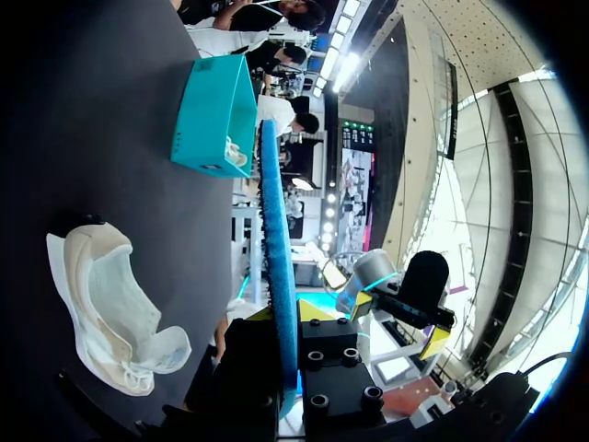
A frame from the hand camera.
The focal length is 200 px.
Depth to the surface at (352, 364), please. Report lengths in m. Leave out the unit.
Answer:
0.048
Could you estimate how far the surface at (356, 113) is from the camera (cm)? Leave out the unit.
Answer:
575.8
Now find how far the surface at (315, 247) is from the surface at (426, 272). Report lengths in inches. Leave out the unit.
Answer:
250.1
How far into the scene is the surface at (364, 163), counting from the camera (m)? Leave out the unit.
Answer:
5.992
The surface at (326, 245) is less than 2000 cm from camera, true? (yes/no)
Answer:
Yes.
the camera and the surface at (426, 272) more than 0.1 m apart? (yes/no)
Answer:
Yes.
